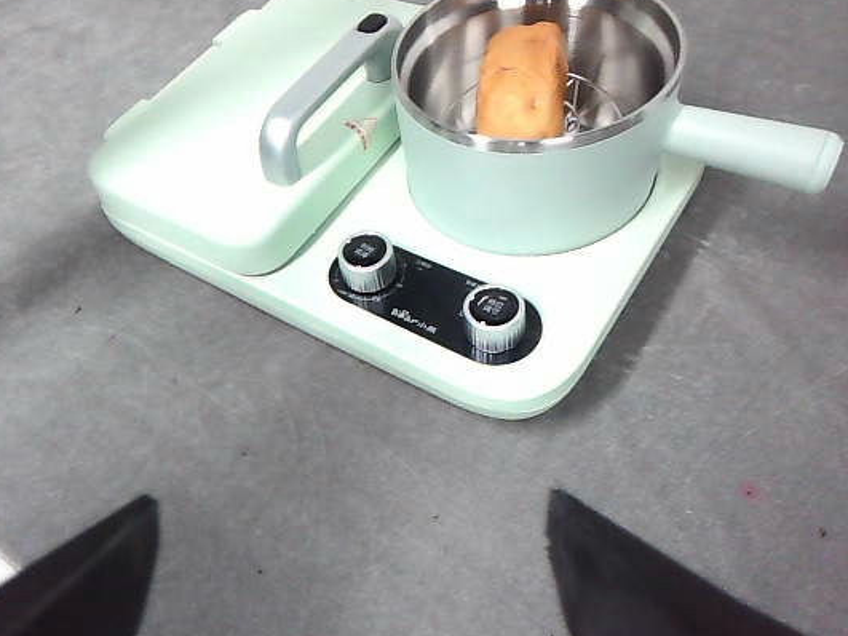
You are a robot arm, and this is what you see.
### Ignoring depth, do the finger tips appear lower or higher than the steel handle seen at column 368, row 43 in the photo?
In the photo, the finger tips appear lower than the steel handle seen at column 368, row 43.

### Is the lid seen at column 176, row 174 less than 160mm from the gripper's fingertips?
nope

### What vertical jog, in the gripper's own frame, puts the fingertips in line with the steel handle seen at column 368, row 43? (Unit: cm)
Move 8cm up.

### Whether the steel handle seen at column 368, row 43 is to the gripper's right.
yep

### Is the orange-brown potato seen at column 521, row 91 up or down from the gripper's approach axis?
Move up.

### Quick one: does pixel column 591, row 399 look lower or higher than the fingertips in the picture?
In the picture, pixel column 591, row 399 appears higher than the fingertips.

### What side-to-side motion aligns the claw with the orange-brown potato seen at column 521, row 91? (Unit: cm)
9cm right or so.

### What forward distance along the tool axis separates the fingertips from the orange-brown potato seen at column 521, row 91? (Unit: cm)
Roughly 31cm.

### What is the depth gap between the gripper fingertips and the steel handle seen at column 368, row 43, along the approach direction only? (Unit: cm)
The steel handle seen at column 368, row 43: 38cm.

